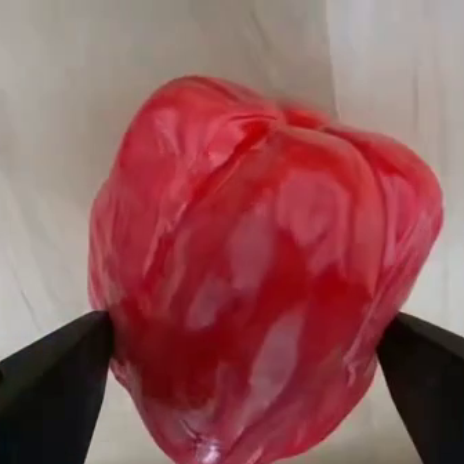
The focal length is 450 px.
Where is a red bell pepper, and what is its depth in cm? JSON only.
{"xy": [267, 236], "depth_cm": 7.7}
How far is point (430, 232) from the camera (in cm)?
8.8
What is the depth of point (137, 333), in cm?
9.4
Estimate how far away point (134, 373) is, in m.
0.10
